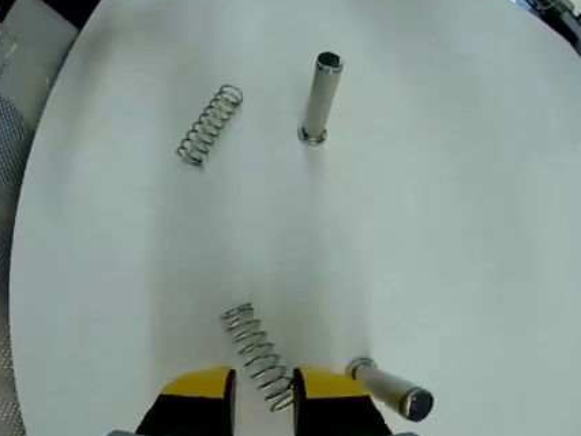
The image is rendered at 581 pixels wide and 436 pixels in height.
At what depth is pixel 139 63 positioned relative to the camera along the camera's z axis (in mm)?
179

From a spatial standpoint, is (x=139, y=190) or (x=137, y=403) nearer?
(x=137, y=403)

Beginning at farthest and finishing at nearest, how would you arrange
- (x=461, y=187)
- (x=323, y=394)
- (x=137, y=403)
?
1. (x=461, y=187)
2. (x=137, y=403)
3. (x=323, y=394)

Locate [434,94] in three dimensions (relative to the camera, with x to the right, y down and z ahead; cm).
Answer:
(11.4, -9.7, 19.3)

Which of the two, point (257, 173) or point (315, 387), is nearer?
point (315, 387)

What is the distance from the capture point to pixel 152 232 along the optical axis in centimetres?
13.6

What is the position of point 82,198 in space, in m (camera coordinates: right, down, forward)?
(-0.121, -0.014, 0.139)

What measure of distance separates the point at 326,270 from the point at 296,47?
0.165 m

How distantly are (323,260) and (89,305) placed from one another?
12.4 cm

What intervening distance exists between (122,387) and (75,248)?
81mm

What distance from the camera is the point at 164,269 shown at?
13.1 cm

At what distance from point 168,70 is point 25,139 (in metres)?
0.138

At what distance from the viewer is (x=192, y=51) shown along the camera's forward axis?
18.6cm

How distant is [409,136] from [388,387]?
14.8 centimetres

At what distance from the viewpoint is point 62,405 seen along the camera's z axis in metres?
0.097

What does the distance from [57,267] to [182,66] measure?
159 millimetres

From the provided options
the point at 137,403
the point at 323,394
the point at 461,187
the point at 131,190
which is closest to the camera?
the point at 323,394

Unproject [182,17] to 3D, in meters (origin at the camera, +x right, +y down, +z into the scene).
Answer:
(-0.090, -0.186, 0.204)

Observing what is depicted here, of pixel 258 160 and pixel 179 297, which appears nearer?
pixel 179 297

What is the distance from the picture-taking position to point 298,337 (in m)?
0.127

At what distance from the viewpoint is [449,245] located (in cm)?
15.0

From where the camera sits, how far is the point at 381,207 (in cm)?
15.3

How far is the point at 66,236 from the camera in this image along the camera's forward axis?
0.130 metres
